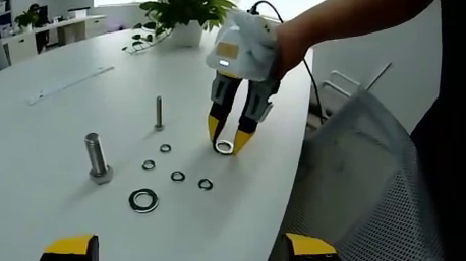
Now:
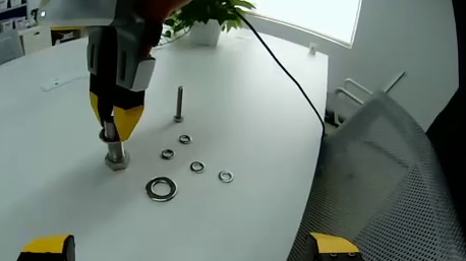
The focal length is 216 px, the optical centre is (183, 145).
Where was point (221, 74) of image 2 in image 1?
[202, 77]
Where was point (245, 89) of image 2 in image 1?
hidden
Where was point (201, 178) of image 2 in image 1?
[182, 187]
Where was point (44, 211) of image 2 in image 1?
[36, 227]
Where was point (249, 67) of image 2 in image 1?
hidden
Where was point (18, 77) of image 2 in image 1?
[4, 90]
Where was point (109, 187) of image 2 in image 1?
[94, 201]
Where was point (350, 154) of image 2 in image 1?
[331, 155]
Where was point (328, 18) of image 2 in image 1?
hidden
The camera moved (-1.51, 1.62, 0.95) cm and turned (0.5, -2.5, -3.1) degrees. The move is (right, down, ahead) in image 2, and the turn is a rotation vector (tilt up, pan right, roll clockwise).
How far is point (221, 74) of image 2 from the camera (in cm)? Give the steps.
In image 1: (202, 77)
Lens distortion: small
With the camera's turn undone = (202, 77) rotated by (-0.5, 2.5, 3.1) degrees = (215, 80)
Disparity in x = 215 - 221 = -6 px, too small to triangulate
Estimated depth ≈ 58.2 cm
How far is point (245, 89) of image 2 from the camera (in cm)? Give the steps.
In image 1: hidden, so can't triangulate
Estimated depth ≈ 50.7 cm
